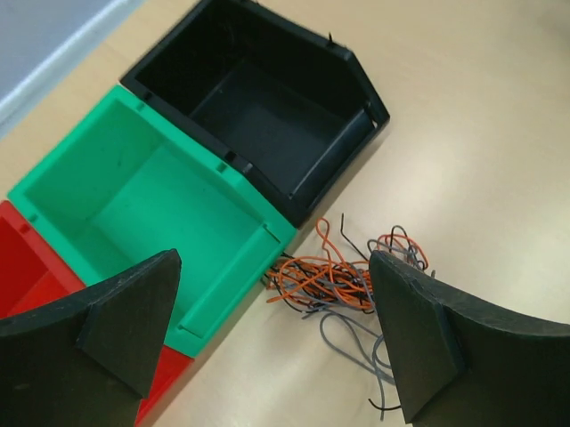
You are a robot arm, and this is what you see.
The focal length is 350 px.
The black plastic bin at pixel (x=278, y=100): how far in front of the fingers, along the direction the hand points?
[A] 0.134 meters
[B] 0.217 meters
[B] 0.217 meters
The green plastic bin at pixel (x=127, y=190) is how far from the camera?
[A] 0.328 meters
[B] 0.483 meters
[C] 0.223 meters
[A] 0.328 meters
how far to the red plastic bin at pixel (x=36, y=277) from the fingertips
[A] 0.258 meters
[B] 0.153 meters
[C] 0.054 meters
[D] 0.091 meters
[A] 0.258 meters
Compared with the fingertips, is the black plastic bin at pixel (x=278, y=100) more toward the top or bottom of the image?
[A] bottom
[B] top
[B] top
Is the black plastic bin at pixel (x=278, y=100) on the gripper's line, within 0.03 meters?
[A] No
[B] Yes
[A] No
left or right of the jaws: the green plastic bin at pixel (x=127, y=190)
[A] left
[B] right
[A] left
